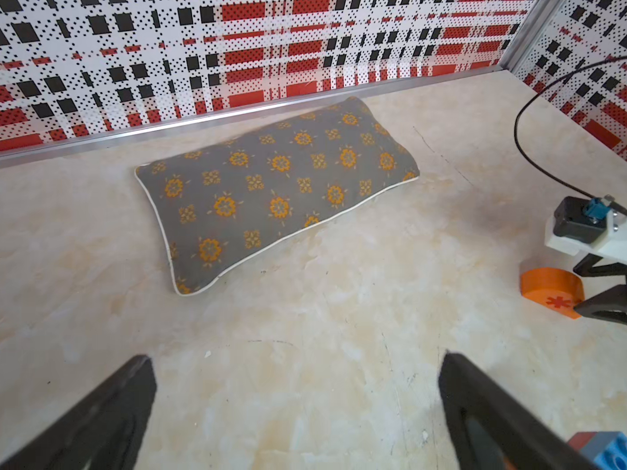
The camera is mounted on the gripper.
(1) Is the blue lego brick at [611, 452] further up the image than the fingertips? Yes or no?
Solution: no
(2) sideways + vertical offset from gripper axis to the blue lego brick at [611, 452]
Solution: right: 8.8 inches, down: 6.1 inches
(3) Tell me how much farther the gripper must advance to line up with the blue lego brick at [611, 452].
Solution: ~2.0 inches
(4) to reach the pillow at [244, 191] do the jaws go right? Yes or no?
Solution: no
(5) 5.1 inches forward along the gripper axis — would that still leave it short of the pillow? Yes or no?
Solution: yes
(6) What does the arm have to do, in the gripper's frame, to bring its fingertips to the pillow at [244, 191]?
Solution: left: 2.3 inches, down: 2.4 inches, forward: 10.0 inches
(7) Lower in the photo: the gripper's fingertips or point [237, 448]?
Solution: point [237, 448]
